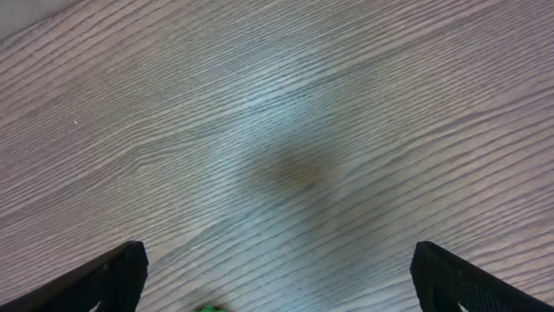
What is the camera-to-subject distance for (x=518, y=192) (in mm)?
261

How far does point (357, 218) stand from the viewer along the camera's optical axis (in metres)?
0.271

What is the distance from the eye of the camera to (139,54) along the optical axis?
274mm

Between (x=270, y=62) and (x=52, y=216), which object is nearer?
(x=270, y=62)

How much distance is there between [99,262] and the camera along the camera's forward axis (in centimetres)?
7.5

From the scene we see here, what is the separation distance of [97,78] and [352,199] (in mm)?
278

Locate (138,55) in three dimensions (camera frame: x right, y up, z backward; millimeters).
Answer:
(-134, 97, -274)

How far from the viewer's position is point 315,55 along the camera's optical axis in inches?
10.42

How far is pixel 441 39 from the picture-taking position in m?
0.258

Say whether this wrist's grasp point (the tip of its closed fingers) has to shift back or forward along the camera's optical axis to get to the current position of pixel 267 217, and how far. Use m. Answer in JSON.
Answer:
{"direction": "forward", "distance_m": 0.181}

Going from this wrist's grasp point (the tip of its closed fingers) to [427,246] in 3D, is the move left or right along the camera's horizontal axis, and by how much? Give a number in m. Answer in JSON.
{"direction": "right", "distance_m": 0.048}

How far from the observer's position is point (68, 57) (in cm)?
27.8

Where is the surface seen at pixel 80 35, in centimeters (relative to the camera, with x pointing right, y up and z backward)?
(-19.2, 11.9, -27.6)

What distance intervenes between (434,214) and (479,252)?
0.184 feet

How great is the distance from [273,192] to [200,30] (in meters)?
0.171

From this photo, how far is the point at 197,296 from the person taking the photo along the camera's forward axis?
28.4 cm

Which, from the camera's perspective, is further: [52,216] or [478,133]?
[52,216]

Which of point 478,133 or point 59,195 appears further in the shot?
point 59,195

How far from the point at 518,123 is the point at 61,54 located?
44.6 cm

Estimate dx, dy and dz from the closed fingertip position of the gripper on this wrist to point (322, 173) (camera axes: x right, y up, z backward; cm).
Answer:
(4.6, 1.7, -17.5)

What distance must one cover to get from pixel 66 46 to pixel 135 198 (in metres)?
0.166

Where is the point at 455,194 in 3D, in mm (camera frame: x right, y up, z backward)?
(172, -38, -264)

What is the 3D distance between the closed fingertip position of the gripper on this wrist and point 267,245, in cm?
19.0

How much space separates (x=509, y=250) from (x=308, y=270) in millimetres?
191

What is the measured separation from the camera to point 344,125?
267 millimetres
